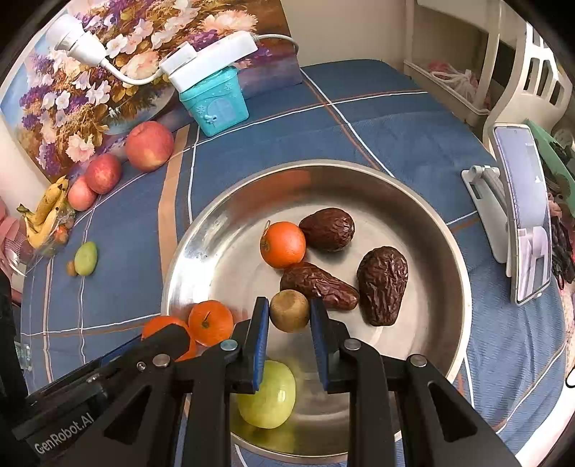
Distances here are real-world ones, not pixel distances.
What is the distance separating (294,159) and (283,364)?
0.191 meters

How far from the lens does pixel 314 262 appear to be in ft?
0.587

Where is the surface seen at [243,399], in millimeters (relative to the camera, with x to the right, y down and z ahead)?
(-28, 100, 117)

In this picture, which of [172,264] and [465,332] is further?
[172,264]

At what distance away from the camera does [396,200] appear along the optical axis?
15.8 centimetres

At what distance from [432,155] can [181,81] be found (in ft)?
1.019

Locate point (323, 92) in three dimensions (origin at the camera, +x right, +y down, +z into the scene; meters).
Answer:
(0.057, -0.235, 0.273)

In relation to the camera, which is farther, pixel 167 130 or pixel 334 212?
pixel 167 130

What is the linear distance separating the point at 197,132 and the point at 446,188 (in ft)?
1.138

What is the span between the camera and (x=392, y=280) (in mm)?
133

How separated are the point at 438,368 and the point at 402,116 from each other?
28.7 cm

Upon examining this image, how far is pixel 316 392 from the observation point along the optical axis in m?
0.138

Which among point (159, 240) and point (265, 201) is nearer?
point (265, 201)

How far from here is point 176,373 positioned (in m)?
0.064

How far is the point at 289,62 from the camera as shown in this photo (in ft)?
0.863

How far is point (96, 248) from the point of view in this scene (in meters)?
0.242

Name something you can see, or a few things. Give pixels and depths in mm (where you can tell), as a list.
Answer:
- green fruit (267, 395): 115 mm
- bowl (424, 208): 142 mm
- small brown kiwi (289, 310): 113 mm
- stand (488, 209)

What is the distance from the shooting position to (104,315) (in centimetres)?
20.1
